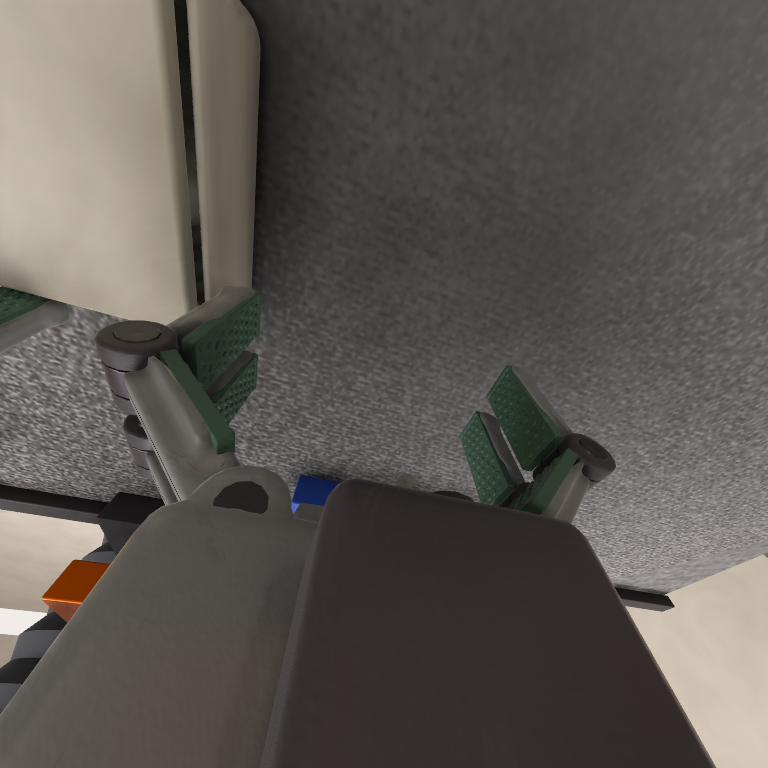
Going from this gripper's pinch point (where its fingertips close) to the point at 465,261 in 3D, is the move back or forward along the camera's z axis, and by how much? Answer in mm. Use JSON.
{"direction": "forward", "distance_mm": 22}

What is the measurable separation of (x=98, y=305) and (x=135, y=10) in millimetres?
95

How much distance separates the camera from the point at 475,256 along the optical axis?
0.156 m

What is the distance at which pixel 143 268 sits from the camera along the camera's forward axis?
0.107 m

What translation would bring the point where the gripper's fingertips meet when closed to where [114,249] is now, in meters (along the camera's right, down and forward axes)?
(-0.097, -0.046, -0.033)

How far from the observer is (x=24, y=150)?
87mm

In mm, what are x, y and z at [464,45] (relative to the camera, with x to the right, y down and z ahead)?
(32, -135, 111)

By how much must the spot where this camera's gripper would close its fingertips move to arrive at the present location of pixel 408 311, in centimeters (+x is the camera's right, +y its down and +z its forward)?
(1.9, -4.2, 3.9)

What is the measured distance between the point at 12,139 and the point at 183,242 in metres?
0.049

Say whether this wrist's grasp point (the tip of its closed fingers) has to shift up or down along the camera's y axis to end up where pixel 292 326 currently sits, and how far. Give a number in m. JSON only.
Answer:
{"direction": "up", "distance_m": 0.034}

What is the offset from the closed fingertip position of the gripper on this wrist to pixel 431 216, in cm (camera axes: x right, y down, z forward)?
(2.8, -8.4, 0.9)

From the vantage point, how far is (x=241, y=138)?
113mm

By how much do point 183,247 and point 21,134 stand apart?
0.048 meters

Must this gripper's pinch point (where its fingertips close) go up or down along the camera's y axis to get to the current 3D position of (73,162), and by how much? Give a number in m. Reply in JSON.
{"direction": "up", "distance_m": 0.067}

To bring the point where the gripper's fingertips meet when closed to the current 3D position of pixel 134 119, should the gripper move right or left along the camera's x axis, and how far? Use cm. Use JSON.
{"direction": "left", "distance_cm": 7.1}

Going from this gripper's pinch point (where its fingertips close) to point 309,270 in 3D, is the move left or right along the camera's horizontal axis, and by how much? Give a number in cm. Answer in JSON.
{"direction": "left", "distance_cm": 4.0}

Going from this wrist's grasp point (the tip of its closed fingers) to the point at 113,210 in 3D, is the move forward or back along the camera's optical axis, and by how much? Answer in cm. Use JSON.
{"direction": "back", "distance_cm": 4.0}

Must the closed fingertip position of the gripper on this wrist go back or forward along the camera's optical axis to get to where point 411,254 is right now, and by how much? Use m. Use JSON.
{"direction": "forward", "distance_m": 0.020}

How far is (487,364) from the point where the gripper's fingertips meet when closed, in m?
0.098

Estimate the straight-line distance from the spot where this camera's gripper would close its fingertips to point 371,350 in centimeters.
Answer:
5.9
